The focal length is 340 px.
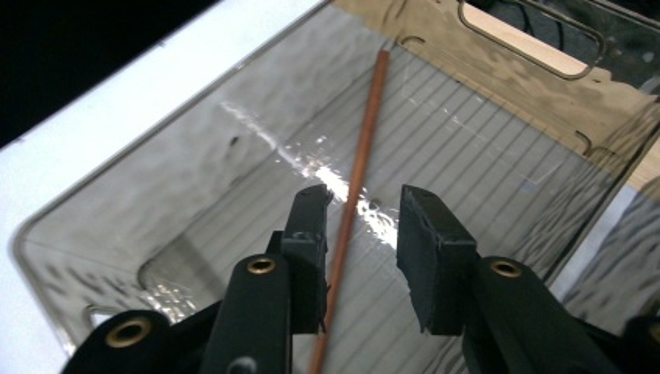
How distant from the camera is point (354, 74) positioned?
9.41 inches

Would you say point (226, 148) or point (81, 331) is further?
point (226, 148)

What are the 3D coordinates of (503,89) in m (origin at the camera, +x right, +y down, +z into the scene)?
(0.118, -0.066, 0.228)

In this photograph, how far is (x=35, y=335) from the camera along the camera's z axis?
0.19 metres

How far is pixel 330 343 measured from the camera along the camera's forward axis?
17.5 cm

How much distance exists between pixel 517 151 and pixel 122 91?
288 millimetres

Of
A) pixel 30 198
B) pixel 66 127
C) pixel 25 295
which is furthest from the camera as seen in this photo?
pixel 66 127

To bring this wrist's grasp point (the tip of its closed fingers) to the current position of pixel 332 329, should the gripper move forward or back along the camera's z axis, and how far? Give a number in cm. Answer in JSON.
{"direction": "forward", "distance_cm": 6.6}

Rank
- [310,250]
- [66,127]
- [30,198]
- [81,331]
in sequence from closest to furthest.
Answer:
[310,250] → [81,331] → [30,198] → [66,127]

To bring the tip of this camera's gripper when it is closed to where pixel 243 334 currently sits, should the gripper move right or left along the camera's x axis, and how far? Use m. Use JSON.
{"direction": "left", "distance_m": 0.022}

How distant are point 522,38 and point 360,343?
198mm

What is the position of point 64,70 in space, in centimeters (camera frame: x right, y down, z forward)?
(-21.5, -9.4, 27.2)

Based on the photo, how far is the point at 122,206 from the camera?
161mm

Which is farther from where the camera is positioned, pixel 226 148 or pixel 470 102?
pixel 470 102

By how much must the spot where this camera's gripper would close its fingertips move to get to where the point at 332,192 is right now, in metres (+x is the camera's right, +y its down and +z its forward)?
(-0.007, -0.003, 0.098)

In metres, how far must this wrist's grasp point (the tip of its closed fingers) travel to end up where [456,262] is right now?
0.05

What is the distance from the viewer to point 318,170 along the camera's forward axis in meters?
0.22

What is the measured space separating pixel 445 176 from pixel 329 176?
72mm

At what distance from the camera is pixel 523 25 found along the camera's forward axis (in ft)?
0.64

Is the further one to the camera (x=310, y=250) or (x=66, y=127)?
(x=66, y=127)

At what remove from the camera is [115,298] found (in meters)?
0.16

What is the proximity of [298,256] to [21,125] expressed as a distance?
0.30 metres

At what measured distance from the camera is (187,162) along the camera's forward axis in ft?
0.58

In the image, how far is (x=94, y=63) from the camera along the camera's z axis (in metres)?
0.28

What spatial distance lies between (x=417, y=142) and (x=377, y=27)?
8.4 cm

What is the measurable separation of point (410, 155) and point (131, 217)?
6.39 inches

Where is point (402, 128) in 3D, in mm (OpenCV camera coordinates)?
(48, -39, 225)
